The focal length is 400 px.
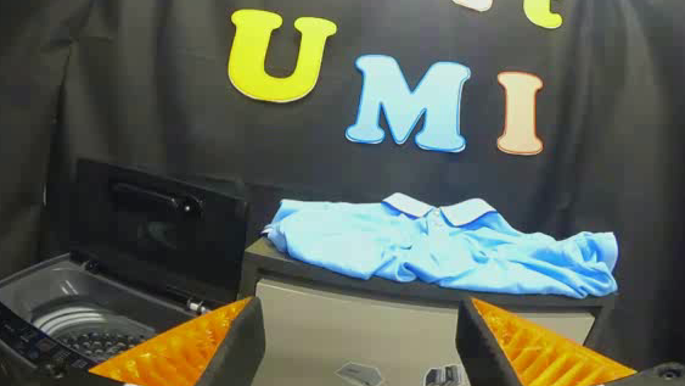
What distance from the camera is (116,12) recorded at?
3.121 ft

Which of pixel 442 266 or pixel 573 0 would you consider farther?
pixel 573 0

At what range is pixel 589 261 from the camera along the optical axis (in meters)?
0.380

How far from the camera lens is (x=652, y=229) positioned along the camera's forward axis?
872 millimetres

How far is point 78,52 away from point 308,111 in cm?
75.3

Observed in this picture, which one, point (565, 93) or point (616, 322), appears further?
point (565, 93)

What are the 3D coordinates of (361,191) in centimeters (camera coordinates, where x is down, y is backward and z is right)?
(-0.3, -119.5, 5.8)

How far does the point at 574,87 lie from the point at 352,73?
808 mm

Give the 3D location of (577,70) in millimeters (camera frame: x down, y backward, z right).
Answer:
(-499, -1211, 859)

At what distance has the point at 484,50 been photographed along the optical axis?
3.901 feet

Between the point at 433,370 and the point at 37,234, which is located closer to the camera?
the point at 433,370

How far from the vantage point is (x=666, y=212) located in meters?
0.836

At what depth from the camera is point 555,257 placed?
0.382 m

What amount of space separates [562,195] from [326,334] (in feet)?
3.783

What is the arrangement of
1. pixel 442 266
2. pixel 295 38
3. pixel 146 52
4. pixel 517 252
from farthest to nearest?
pixel 295 38 → pixel 146 52 → pixel 517 252 → pixel 442 266

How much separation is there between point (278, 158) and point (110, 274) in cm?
65.8

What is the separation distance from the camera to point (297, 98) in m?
1.164

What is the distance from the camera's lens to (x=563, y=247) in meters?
0.380

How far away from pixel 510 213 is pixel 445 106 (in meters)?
0.454

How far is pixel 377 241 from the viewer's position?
1.345 ft

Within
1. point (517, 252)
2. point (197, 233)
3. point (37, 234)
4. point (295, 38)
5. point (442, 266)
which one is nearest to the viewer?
point (442, 266)

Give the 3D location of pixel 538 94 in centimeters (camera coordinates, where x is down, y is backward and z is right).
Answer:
(-37.6, -120.8, 67.0)

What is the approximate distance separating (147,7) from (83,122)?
1.440 feet
